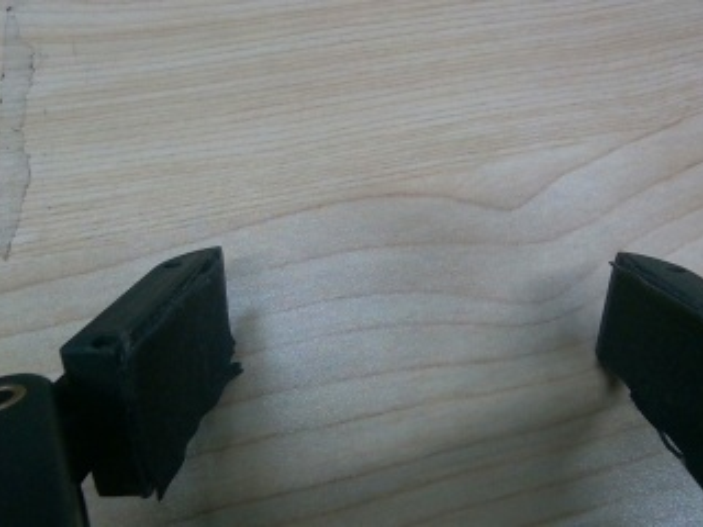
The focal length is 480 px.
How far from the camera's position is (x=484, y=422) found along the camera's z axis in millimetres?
114

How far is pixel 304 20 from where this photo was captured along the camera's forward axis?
0.595 feet

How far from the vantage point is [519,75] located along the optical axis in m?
0.168

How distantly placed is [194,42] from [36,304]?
0.106 m

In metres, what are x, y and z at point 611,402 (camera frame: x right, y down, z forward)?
(0.056, 0.030, 0.099)

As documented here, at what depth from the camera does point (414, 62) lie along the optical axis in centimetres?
17.1

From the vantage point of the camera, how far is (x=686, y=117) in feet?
0.509

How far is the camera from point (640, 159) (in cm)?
14.7

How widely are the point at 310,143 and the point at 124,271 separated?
6.8 centimetres

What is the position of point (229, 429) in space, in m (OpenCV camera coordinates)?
(-0.029, 0.040, 0.115)

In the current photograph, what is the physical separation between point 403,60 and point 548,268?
0.093 meters

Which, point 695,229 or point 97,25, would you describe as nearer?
point 695,229

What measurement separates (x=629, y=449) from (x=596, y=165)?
8.5 centimetres

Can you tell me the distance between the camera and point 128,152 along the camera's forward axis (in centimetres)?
15.3

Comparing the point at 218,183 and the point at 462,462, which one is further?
the point at 218,183

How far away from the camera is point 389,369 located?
4.76 inches

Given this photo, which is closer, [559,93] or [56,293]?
[56,293]

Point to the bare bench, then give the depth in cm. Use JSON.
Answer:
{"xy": [400, 141], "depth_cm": 15.5}
